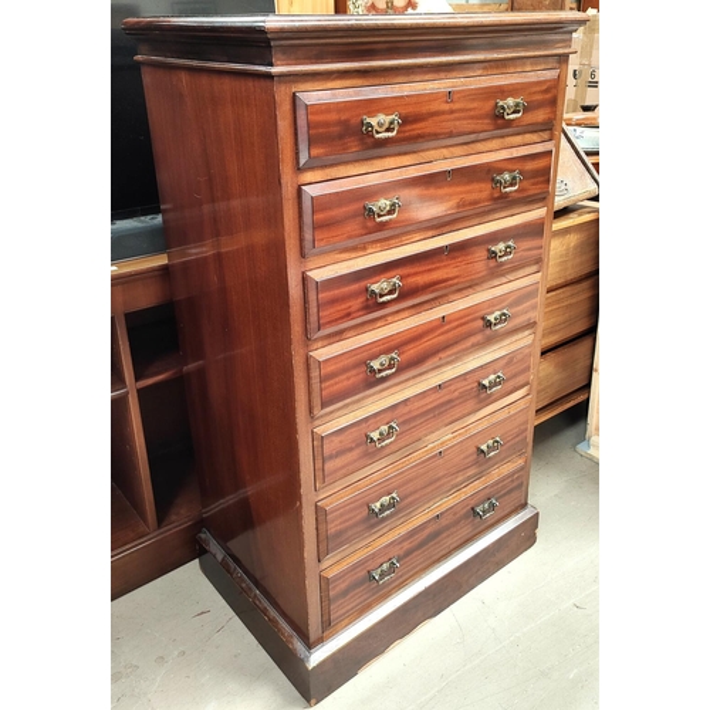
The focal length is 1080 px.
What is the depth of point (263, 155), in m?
1.88
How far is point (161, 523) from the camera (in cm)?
260.7
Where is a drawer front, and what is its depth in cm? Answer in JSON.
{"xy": [418, 115], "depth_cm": 197.8}
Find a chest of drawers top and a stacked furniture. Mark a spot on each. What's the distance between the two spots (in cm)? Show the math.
Chest of drawers top: at (352, 41), depth ≈ 184.3 cm
Stacked furniture: at (357, 307), depth ≈ 201.8 cm
Offset across the image ≈ 44.4 cm
Depth offset = 201.8 - 184.3 = 17.5 cm
Straight-line distance = sqrt(offset across the image^2 + depth offset^2) = sqrt(44.4^2 + 17.5^2) = 47.7 cm
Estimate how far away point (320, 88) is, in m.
1.84
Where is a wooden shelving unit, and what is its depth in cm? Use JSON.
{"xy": [148, 430], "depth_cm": 278.2}
